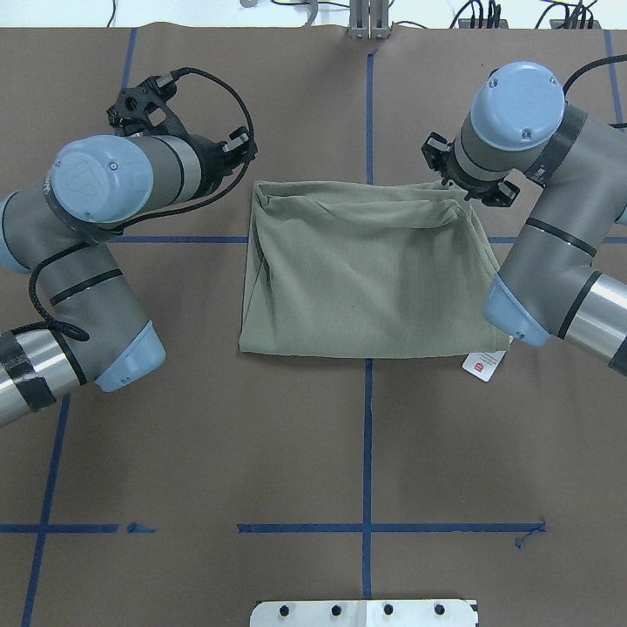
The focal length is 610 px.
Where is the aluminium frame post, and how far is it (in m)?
(368, 19), 0.991 m
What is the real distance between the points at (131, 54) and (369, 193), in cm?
49.0
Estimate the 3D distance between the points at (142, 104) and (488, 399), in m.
0.56
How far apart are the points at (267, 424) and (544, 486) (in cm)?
36.7
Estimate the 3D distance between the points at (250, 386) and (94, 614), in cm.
31.9
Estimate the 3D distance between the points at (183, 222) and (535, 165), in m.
0.55
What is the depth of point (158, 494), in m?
0.77
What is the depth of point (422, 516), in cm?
76.1
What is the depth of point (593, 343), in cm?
57.0
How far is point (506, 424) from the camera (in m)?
0.80
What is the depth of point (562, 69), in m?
1.02
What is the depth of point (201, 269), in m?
0.88
